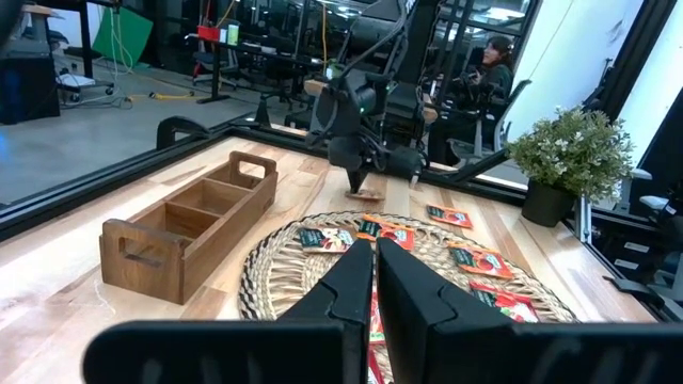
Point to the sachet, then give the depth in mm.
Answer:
(366, 196), 681 mm

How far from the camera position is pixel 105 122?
2.915 m

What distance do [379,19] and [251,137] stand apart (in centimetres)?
52.3

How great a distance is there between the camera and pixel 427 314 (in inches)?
2.44

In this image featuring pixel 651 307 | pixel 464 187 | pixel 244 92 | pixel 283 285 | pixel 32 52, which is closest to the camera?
pixel 283 285

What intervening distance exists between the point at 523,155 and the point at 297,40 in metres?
3.296

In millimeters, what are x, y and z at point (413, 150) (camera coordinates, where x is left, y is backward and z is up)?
(-152, -745, 98)

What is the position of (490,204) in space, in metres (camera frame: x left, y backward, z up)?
(-0.339, -0.794, -0.018)

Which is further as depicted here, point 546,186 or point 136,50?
point 136,50

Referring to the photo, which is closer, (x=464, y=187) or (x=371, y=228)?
(x=371, y=228)

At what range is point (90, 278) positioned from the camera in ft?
1.131

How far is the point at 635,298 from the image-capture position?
543mm

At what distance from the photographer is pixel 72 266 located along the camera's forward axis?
0.357 meters

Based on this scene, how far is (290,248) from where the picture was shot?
16.56 inches

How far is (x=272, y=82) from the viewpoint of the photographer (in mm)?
4100

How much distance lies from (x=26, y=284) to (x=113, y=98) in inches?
150.35

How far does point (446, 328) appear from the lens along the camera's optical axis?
56 millimetres

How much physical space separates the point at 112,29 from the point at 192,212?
156.52 inches
